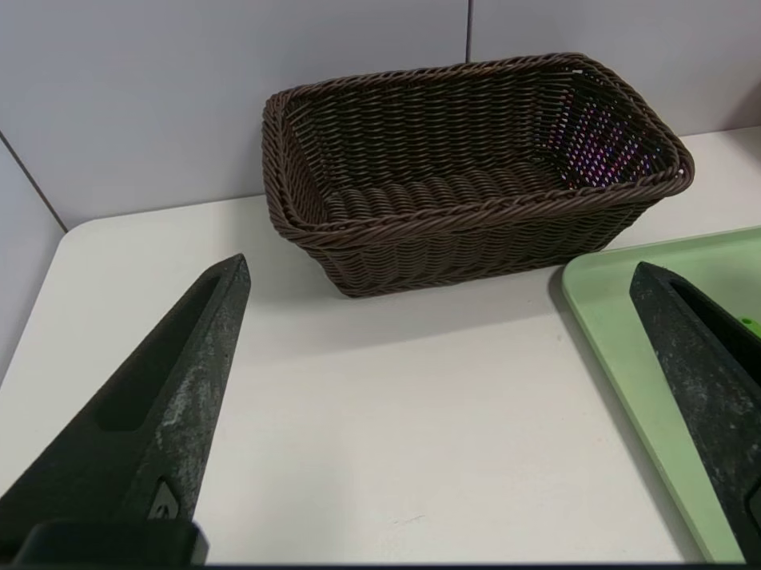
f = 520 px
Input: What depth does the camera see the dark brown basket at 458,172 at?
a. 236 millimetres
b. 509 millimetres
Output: b
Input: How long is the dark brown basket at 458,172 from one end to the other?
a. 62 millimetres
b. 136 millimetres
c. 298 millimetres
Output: c
